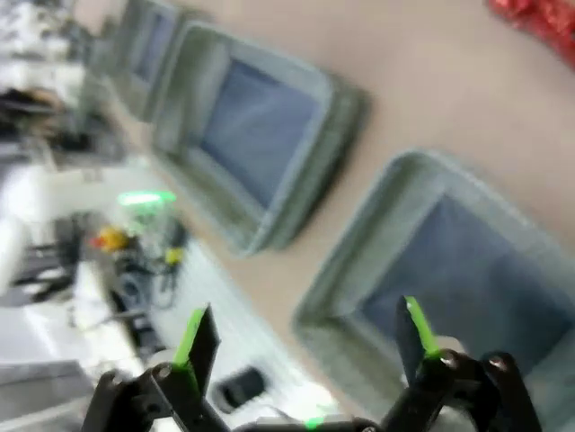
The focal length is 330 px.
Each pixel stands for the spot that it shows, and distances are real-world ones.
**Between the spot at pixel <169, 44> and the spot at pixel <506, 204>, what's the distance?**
524 millimeters

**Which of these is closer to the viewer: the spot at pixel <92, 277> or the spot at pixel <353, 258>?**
the spot at pixel <353, 258>

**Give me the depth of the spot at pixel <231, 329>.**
724 millimeters

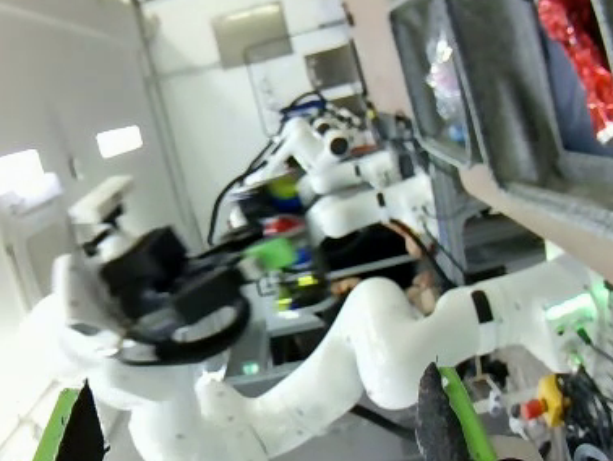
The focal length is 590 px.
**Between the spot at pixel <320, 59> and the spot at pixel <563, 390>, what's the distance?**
5833 millimeters

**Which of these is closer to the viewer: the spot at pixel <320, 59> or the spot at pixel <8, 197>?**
the spot at pixel <8, 197>

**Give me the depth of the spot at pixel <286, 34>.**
6365 millimeters

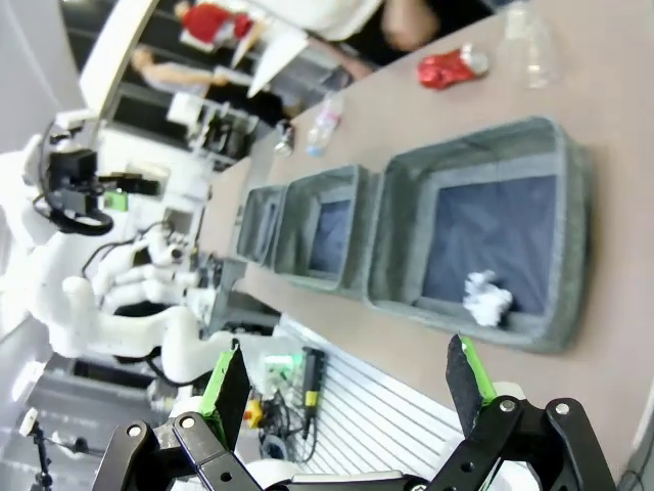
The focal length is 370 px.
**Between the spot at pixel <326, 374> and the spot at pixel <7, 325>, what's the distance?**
3927 millimeters

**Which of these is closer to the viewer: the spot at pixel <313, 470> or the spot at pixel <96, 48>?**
the spot at pixel <313, 470>

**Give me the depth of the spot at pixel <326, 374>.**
958 millimeters

